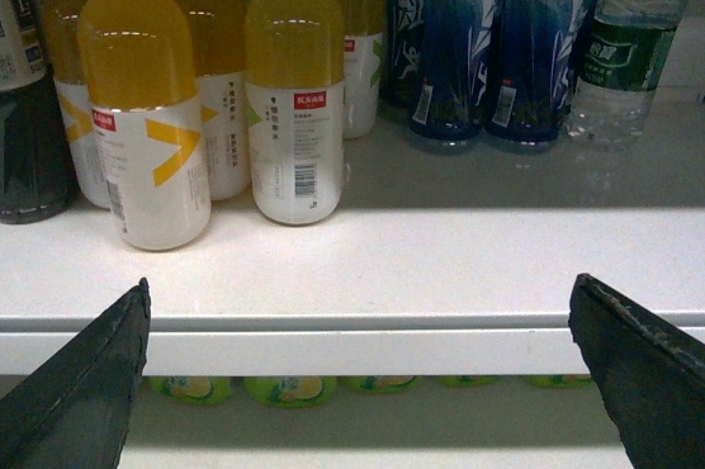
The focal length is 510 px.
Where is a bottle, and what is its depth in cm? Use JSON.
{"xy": [135, 42], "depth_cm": 27.0}
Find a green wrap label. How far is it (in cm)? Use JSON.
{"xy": [624, 58], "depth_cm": 41.6}
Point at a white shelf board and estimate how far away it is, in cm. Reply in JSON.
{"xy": [444, 264], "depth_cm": 32.6}
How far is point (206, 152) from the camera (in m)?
0.347
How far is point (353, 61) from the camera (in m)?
0.443
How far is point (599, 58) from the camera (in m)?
0.427
